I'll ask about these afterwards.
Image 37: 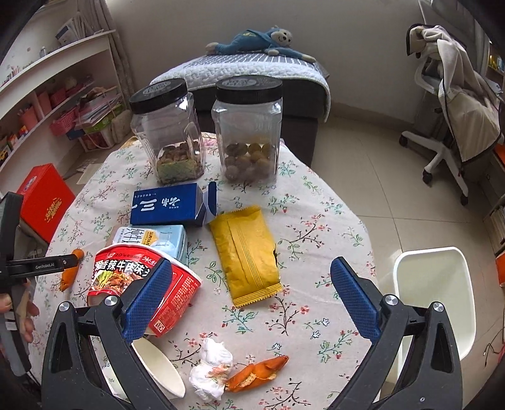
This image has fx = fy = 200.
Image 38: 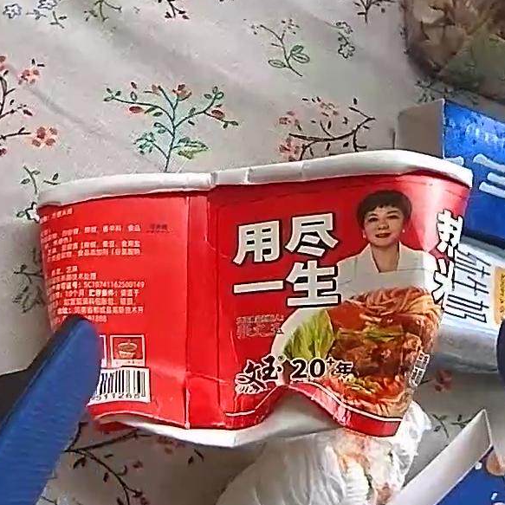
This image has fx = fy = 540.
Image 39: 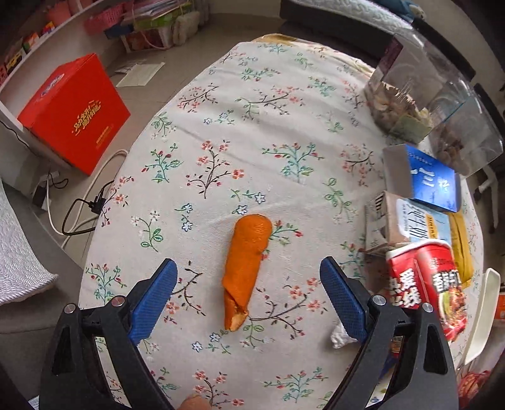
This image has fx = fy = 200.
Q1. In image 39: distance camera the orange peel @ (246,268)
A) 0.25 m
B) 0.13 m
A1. B

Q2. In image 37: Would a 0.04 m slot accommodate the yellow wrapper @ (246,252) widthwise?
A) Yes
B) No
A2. B

